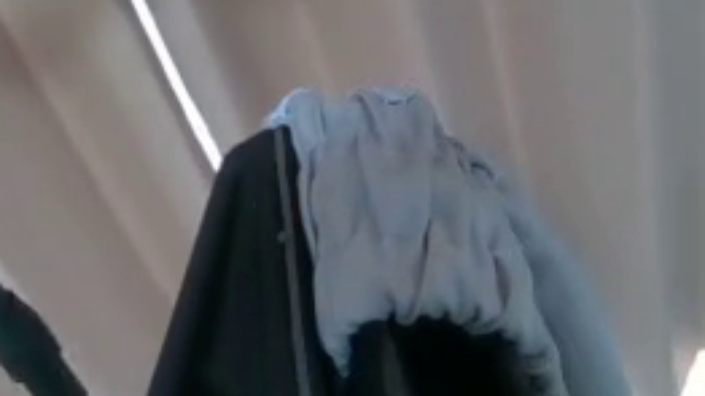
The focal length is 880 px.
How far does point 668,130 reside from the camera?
846mm

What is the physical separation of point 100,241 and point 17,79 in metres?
0.19

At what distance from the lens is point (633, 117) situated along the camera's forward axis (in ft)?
2.69

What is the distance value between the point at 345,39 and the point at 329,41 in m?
0.01

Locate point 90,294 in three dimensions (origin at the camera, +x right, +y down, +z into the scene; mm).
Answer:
(-263, 96, 857)

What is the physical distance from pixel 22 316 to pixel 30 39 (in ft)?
1.03

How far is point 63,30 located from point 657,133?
53.0cm

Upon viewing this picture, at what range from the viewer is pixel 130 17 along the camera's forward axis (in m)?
0.66

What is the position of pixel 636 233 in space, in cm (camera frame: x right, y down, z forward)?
(27.7, 3.4, 91.6)

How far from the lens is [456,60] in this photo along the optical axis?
751 mm

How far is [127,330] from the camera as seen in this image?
0.91m

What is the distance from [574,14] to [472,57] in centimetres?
8.8

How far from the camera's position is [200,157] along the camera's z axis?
29.84 inches

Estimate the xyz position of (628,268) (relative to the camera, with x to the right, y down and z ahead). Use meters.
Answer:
(0.281, 0.072, 0.955)

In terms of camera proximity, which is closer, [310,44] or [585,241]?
[310,44]

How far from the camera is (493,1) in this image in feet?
2.42

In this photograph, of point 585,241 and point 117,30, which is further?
point 585,241

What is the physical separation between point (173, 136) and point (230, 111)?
0.171ft

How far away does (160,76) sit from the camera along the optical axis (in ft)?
2.29

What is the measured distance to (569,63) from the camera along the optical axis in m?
0.78
